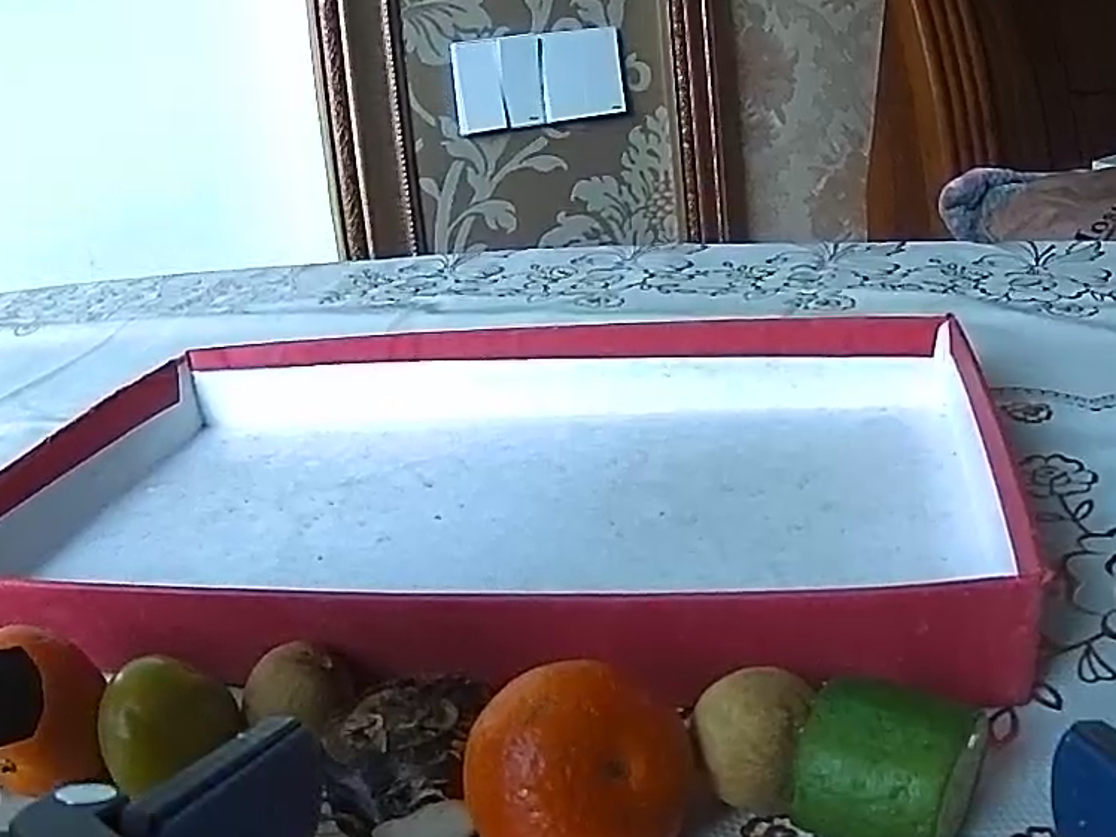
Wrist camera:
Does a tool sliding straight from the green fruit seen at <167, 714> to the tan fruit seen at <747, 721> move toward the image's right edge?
Yes.
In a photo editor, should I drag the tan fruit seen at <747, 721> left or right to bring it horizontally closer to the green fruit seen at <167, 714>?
Left.
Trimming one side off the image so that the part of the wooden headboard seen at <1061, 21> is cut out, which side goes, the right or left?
Right.
